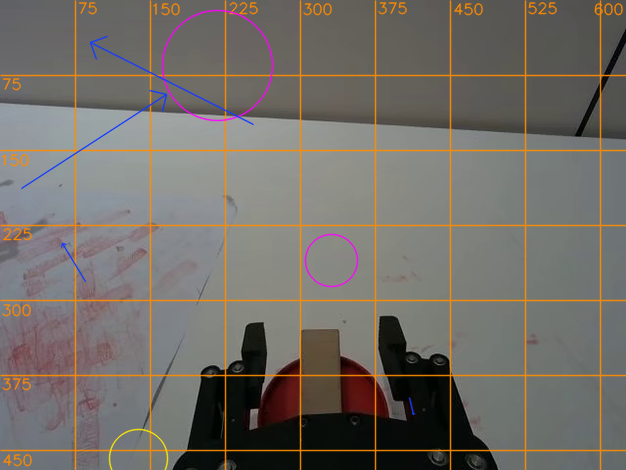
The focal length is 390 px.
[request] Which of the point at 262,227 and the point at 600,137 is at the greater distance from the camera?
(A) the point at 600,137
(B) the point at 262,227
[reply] (A)
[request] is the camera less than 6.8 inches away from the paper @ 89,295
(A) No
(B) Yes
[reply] (A)
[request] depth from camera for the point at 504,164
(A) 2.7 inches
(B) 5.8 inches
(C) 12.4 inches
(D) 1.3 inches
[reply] (C)
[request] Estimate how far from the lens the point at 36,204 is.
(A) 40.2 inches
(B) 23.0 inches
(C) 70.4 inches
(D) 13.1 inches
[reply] (D)
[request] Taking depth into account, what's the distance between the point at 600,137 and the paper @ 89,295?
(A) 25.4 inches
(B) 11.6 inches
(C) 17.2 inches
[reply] (C)
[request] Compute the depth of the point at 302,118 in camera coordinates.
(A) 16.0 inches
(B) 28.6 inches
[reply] (A)
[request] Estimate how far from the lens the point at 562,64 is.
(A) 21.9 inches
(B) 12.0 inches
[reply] (B)
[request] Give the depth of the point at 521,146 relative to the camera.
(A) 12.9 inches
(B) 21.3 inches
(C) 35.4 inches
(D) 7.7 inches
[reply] (A)
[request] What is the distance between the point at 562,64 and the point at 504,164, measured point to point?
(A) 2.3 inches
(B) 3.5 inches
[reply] (B)
